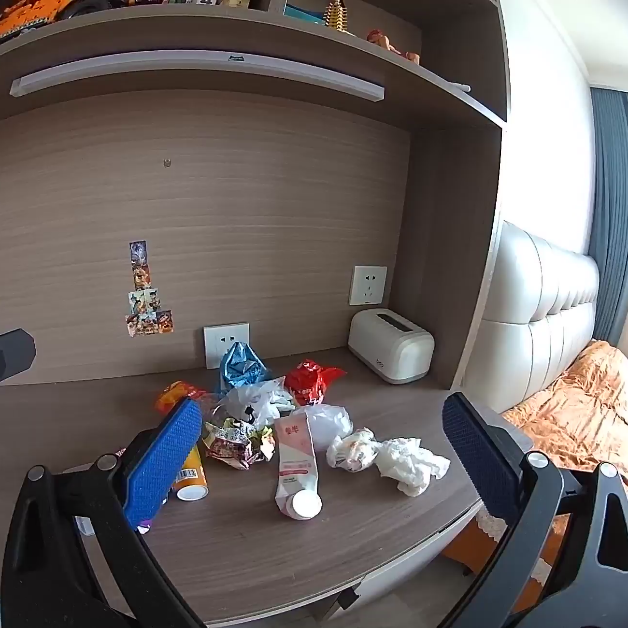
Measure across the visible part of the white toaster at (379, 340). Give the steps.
Physical size ~ 18.3 cm
Endpoints: (351, 323), (428, 369)
Size in pixels = sqrt((428 - 351)**2 + (369 - 323)**2) = 90 px
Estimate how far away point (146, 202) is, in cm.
37.3
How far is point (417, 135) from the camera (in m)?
0.516
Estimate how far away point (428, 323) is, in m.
0.566
